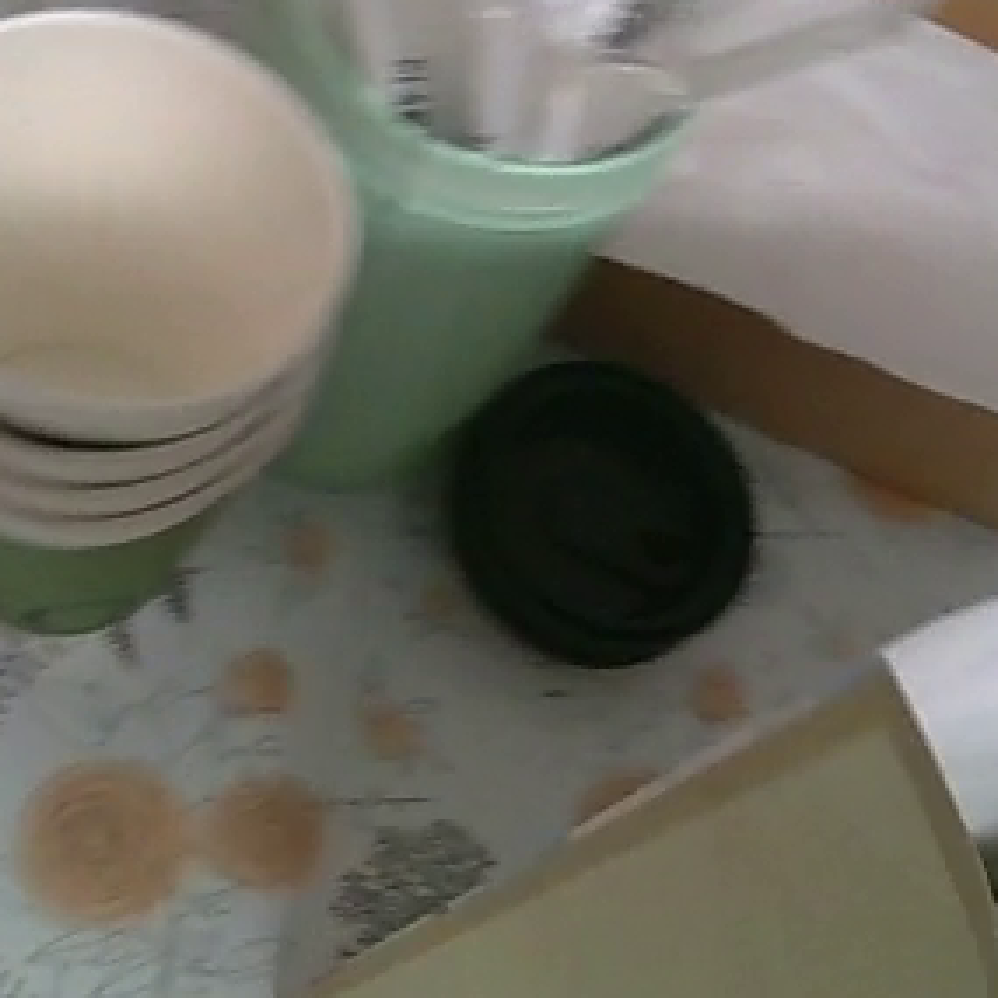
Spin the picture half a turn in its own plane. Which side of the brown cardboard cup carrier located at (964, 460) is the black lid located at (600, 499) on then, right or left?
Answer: Right.
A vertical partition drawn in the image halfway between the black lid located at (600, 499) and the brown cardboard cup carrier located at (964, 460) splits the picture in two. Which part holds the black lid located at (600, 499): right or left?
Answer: Left.
